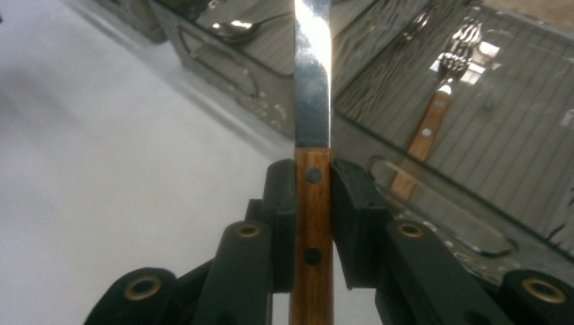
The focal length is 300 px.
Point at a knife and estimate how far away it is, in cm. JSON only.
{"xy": [312, 294], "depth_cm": 8.0}
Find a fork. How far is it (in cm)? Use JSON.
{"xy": [455, 57], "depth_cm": 27.5}
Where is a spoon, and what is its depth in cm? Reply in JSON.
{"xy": [233, 31], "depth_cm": 28.3}
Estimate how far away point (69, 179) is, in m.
0.240
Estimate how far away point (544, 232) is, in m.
0.200
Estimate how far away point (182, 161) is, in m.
0.242
